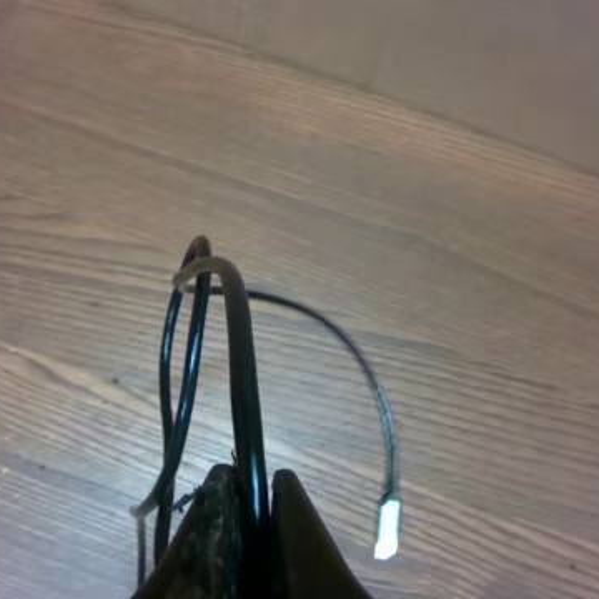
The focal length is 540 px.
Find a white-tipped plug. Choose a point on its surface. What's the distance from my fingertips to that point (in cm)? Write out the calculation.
Where the fingertips would meet: at (265, 495), depth ≈ 9.5 cm
White-tipped plug: at (388, 539), depth ≈ 39.8 cm
Ahead = object depth − fingertip depth = 39.8 − 9.5 = 30.3 cm
Right of the fingertips ≈ 9.1 cm
Down from the fingertips ≈ 14.5 cm
Total distance = √(ahead² + right² + down²) = √(30.3² + 9.1² + 14.5²) = 34.8 cm
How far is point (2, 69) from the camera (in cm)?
51.0
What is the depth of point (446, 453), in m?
0.430
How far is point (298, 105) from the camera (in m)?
0.546
